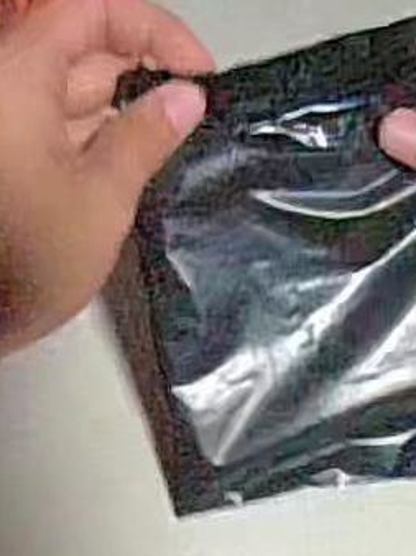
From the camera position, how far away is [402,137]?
0.355 metres

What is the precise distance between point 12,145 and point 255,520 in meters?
0.161

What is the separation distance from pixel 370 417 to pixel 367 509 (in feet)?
0.116

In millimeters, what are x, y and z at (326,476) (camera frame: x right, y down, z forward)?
(45, 75, 371)

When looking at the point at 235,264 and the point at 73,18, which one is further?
the point at 235,264

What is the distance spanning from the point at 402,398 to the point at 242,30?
0.332 m

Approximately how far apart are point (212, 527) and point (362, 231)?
124 mm

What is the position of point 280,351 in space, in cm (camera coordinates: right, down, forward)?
(2.7, 2.7, 36.8)

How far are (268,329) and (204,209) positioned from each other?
49mm

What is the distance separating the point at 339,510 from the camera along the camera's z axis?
36.8 cm

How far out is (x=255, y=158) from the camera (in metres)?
0.358

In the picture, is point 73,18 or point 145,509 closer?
point 73,18

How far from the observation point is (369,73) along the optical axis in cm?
36.1

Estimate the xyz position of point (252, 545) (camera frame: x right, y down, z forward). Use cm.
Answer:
(1.6, 10.0, 36.6)

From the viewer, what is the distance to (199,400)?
36.2 cm

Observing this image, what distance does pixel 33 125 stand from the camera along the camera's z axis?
1.035 feet

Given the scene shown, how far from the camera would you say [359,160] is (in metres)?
0.368

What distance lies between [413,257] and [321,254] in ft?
0.115

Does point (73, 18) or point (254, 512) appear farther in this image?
point (254, 512)

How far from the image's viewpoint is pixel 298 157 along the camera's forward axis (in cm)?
36.2

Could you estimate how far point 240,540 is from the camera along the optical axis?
367 mm
